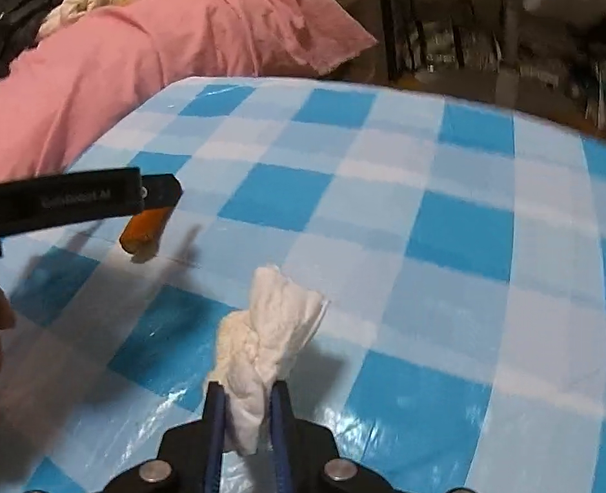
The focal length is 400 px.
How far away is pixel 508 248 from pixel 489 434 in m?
0.102

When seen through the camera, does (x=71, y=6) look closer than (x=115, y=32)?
No

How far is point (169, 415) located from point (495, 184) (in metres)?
0.227

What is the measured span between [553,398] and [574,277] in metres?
0.071

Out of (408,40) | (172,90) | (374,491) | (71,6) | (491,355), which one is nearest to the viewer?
(374,491)

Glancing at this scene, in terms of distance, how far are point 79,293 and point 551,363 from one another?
0.845ft

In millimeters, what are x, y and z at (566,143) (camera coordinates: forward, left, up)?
(251, -206, 85)

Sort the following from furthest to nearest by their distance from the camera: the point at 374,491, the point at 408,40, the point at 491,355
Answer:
the point at 408,40 > the point at 491,355 > the point at 374,491

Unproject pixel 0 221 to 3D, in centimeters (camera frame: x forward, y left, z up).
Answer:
(10.7, 10.1, 1.2)

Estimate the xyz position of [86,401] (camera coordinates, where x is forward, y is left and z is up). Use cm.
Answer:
(16.2, 10.4, -7.4)

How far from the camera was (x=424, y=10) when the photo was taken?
1290 mm

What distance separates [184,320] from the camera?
19.1 cm

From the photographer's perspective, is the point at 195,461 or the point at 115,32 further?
the point at 115,32

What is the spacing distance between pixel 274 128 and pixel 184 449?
26.5 cm

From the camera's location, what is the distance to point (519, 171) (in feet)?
0.778

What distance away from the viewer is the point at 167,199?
21.1 cm

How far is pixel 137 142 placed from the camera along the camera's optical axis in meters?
0.325

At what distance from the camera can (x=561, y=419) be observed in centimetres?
13.0

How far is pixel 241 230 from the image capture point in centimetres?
23.1

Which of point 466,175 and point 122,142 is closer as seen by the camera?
point 466,175

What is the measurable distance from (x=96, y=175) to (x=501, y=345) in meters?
0.185

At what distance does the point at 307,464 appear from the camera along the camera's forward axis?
0.073 meters

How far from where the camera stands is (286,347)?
0.408ft
